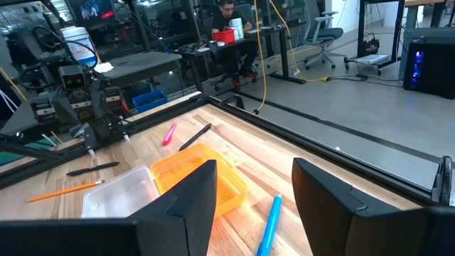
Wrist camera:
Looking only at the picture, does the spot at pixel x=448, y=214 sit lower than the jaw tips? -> yes
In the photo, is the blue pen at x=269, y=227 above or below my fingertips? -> below
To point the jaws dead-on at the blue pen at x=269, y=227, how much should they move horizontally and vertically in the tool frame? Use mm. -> 44 millimeters right, 196 millimeters down
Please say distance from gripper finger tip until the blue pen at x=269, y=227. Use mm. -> 261 millimeters
